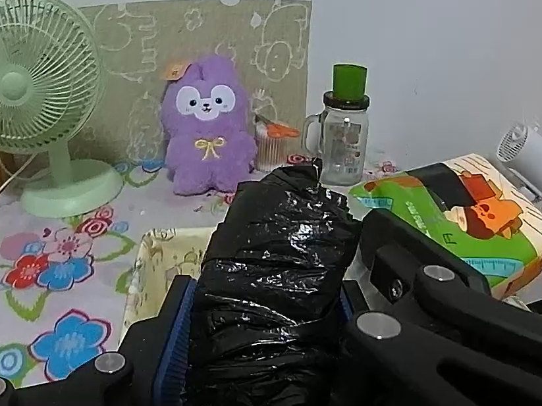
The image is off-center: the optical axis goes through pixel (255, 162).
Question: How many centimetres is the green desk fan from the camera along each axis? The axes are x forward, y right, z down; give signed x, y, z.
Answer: (40.2, -27.5, -12.8)

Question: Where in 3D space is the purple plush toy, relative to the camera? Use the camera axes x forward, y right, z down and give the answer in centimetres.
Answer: (58.9, -7.3, -4.8)

